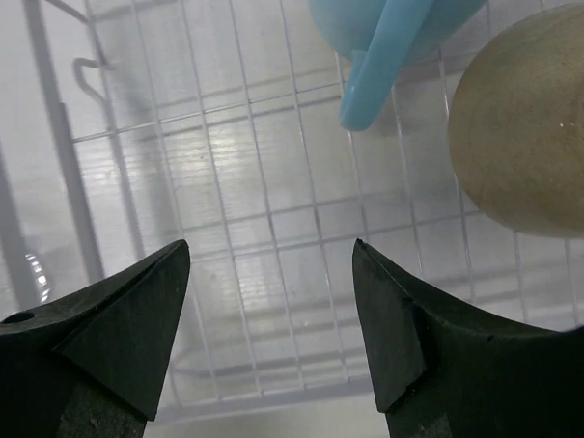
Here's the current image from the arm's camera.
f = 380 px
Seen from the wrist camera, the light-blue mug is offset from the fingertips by 38 mm right.
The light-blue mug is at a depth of 125 mm.
